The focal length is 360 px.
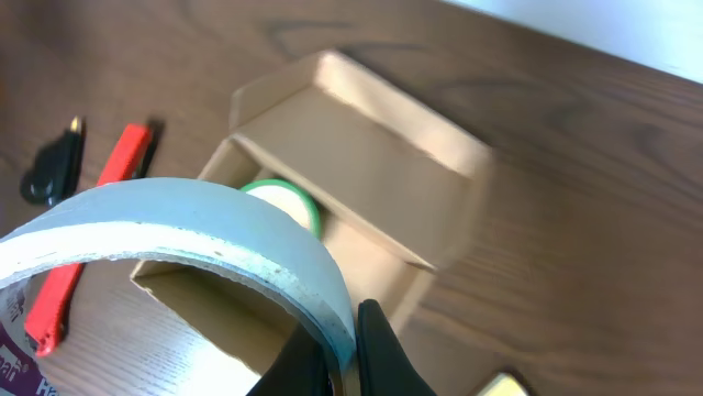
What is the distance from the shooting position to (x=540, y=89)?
1.292 ft

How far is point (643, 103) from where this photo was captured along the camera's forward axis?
390 millimetres

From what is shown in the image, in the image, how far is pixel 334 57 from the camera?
370 mm

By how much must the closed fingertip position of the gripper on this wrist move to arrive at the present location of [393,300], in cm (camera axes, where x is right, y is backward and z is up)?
(4.4, -24.9, -6.6)

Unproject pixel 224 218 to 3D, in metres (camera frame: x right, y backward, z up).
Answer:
(-0.023, -0.068, -0.004)

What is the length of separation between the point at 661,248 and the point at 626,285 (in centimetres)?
5.6

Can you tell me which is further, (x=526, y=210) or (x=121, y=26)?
(x=121, y=26)

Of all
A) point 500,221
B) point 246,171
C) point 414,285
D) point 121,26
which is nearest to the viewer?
point 414,285

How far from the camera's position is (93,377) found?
35.8 cm

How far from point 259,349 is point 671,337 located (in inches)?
15.94

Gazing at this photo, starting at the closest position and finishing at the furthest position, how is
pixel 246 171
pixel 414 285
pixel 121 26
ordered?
pixel 414 285 → pixel 246 171 → pixel 121 26

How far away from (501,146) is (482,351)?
214mm

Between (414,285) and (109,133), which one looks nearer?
(414,285)

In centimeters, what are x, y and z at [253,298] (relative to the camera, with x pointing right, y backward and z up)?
(-9.7, -36.2, -10.4)

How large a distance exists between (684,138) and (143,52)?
2.002 feet

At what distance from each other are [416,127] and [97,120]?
352 millimetres

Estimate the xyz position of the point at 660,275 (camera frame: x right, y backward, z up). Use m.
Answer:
(0.323, -0.365, -0.082)

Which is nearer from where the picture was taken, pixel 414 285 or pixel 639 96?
pixel 414 285

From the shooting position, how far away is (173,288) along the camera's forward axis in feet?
1.007

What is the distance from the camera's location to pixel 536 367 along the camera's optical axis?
0.354 m

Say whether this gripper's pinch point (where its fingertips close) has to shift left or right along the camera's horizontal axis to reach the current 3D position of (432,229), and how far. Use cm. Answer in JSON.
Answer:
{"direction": "right", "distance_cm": 7.0}

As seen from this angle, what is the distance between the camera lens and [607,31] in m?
0.372

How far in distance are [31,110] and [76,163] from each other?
8.9cm

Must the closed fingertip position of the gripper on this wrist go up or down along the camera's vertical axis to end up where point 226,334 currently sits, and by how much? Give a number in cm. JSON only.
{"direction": "down", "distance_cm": 8.1}

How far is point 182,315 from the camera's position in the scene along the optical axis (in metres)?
0.284

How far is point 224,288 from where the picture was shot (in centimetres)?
36.4

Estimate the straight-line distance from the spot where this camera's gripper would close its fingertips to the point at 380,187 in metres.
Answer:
0.218
